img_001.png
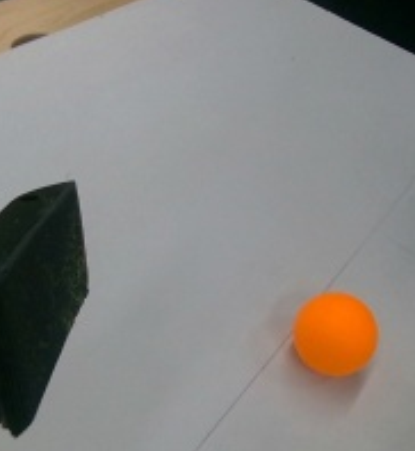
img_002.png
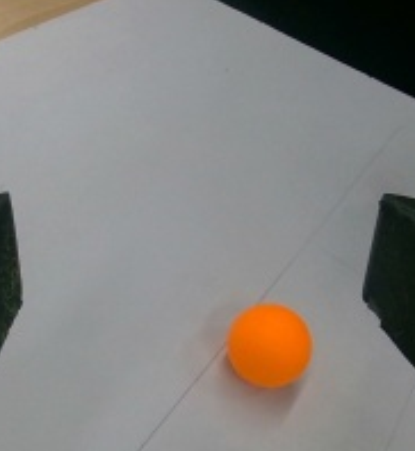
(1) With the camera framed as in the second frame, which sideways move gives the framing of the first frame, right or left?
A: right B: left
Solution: B
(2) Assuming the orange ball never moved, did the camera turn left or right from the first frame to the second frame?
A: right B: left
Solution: A
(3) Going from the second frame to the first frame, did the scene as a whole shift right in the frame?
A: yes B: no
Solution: A
